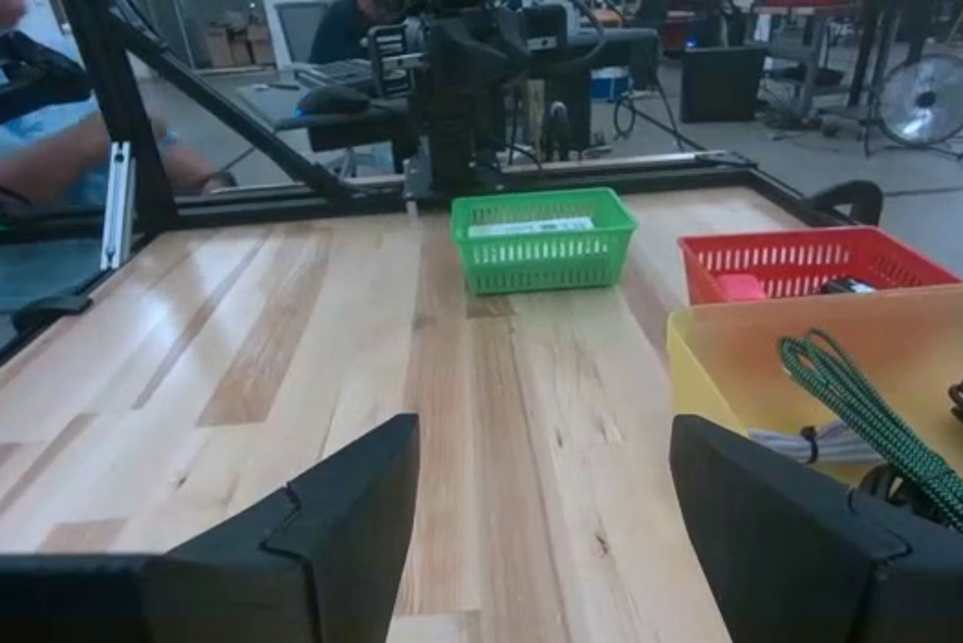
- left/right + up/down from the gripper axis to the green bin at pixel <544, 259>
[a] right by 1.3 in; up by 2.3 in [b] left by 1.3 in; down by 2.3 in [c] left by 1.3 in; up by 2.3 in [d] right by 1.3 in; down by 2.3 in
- d
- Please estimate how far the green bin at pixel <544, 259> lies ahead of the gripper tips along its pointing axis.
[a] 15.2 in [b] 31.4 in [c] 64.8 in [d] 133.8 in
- a
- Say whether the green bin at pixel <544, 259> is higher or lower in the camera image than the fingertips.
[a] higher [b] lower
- a
